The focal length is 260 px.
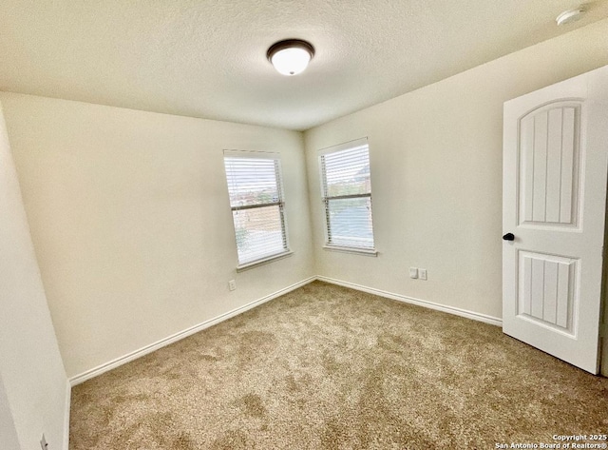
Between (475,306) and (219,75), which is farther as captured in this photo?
(475,306)

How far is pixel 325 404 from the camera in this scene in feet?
5.46

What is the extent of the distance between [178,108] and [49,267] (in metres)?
1.73

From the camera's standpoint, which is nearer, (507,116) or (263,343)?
(507,116)

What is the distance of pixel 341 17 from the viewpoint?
1.43m

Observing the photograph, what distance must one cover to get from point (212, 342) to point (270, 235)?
4.89 ft

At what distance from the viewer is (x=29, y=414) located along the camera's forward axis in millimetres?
1086

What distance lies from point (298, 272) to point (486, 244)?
239 centimetres

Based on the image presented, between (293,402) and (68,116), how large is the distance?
279cm

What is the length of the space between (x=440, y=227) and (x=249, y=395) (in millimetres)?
2308

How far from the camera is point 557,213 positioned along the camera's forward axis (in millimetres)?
1810

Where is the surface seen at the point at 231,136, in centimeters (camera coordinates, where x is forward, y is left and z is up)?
(310, 88, 107)

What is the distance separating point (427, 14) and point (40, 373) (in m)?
2.93

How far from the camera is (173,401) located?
1814 mm

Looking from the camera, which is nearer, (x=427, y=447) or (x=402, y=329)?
(x=427, y=447)

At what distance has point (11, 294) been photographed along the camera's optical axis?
1.22 meters

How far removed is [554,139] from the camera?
177cm

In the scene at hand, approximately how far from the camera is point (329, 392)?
1765 millimetres

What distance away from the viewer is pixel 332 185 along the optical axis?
145 inches

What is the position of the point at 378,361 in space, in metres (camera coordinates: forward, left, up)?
(2.05, -0.60, -1.09)

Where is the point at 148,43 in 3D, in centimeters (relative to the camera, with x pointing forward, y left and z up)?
(150, 91, 106)

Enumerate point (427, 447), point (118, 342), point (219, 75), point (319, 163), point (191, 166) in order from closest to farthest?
point (427, 447) → point (219, 75) → point (118, 342) → point (191, 166) → point (319, 163)

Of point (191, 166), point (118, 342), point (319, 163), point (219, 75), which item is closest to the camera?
point (219, 75)
